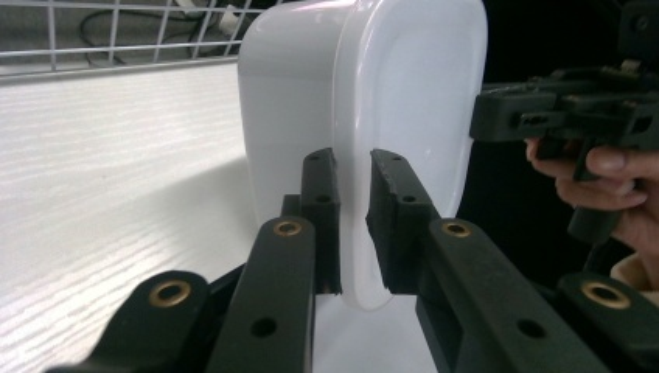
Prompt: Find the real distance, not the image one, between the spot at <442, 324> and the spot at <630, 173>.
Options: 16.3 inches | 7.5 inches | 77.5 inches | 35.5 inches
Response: 7.5 inches

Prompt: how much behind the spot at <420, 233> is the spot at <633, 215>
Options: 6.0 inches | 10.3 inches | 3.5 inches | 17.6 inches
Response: 6.0 inches

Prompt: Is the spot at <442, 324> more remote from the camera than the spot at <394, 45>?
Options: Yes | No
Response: No

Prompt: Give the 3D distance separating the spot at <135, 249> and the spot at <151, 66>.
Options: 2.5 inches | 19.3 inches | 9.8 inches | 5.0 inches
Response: 9.8 inches

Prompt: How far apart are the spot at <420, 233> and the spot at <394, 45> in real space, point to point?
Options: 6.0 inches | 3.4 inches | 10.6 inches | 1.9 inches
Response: 3.4 inches

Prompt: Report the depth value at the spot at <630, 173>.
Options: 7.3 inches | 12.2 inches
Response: 7.3 inches

